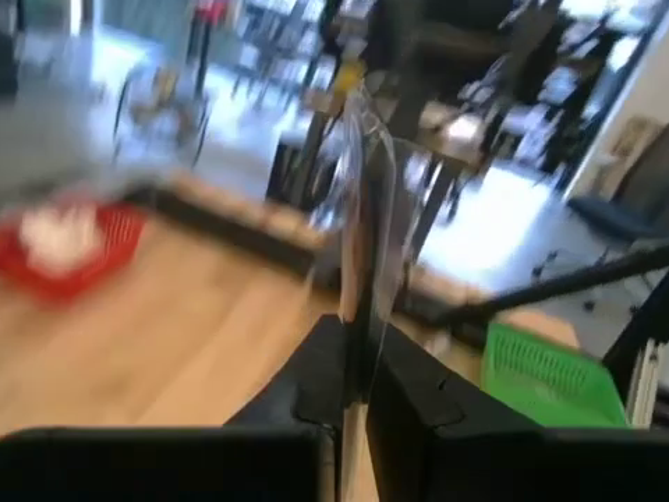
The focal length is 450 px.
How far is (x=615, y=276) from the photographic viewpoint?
55.1 centimetres

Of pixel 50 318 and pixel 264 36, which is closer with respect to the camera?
pixel 50 318

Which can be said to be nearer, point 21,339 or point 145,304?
point 21,339

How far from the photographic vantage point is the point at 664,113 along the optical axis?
10.883ft

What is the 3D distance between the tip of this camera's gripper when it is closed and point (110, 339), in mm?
425

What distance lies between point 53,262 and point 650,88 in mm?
3999

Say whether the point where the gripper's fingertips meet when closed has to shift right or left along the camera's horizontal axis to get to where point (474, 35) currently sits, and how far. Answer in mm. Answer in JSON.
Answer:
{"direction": "right", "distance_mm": 91}

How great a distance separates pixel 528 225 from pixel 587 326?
1.23 meters

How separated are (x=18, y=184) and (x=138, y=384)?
2378 millimetres

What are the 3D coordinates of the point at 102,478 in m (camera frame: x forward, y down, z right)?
(0.033, 0.017, -0.018)

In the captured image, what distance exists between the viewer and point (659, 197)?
3.07 meters

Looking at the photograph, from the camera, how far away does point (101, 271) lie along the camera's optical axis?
0.51 metres

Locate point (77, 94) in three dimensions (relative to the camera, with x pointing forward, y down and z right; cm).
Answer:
(372.1, -133.1, -218.4)

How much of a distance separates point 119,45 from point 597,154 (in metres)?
4.62

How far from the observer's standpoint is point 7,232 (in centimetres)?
47.4

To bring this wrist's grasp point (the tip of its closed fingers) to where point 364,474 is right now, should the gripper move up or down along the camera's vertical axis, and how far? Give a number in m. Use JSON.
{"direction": "down", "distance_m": 0.184}

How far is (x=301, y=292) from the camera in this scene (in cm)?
63.3

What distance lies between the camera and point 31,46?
3977 mm

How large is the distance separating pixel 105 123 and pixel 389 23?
360.5 centimetres

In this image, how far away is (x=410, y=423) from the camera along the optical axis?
6.4 centimetres

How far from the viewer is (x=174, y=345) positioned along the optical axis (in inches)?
18.73

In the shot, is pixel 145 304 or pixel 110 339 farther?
pixel 145 304

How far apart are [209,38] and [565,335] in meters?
4.27

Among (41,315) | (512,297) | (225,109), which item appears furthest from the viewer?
(225,109)

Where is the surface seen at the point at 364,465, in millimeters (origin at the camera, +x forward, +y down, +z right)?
(418, 199, 27)

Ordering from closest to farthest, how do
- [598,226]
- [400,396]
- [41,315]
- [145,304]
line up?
[400,396]
[41,315]
[145,304]
[598,226]

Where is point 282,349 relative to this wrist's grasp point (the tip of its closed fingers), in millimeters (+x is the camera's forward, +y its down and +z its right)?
(411, 94, -67)
